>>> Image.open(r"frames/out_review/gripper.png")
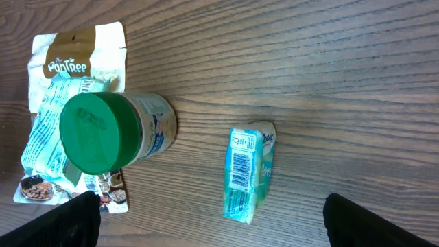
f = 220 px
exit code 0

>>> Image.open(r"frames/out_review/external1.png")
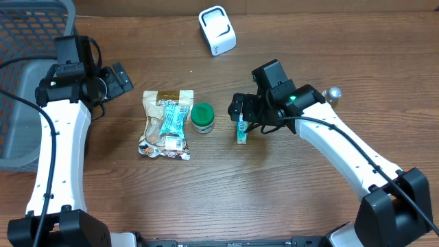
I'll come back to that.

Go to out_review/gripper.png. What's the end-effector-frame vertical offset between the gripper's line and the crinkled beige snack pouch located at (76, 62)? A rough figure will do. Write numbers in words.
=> Up three centimetres.
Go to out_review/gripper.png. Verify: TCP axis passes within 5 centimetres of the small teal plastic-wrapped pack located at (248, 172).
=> Yes.
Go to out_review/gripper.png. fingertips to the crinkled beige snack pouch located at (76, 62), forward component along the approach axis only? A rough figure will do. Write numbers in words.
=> Twenty centimetres.
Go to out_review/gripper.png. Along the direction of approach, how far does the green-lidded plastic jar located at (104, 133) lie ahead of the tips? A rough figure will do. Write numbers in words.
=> Eight centimetres.
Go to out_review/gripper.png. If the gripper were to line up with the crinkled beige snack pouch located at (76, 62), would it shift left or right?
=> Left.
